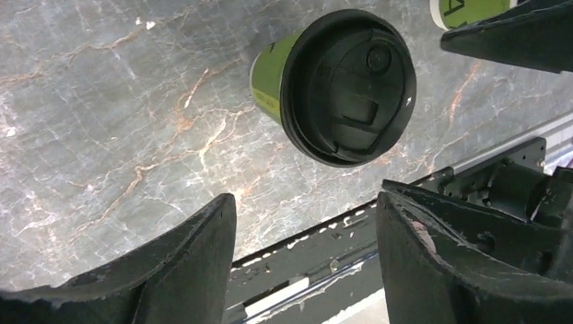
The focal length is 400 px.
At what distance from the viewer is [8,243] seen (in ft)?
0.91

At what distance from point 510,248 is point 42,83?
10.82 inches

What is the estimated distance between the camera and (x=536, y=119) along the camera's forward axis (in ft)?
1.70

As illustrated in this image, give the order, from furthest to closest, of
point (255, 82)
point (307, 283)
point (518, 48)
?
point (307, 283) → point (255, 82) → point (518, 48)

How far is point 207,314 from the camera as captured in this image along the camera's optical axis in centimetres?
10.9

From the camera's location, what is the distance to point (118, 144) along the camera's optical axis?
29.0 centimetres

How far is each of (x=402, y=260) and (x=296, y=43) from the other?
13.9cm

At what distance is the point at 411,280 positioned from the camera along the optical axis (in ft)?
0.32

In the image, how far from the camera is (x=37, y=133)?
26.5 cm

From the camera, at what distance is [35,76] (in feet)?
0.84

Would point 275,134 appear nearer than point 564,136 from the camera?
Yes

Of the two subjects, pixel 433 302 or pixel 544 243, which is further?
pixel 544 243

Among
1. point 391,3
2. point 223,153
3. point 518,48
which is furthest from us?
point 391,3

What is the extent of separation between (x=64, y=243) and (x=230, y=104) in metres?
0.16

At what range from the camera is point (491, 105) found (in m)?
0.46

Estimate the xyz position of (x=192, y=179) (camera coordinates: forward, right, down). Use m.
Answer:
(0.323, -0.075, 0.013)

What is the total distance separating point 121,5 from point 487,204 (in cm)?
45.6

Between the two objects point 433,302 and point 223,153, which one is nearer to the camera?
point 433,302

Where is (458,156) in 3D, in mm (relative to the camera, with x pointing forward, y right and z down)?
(465, 206, -6)

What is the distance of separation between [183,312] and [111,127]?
8.93 inches

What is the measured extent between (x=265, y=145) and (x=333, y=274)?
6.72 inches

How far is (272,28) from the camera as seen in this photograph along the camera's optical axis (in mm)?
314

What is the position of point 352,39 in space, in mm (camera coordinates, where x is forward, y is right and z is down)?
(203, 34, -64)
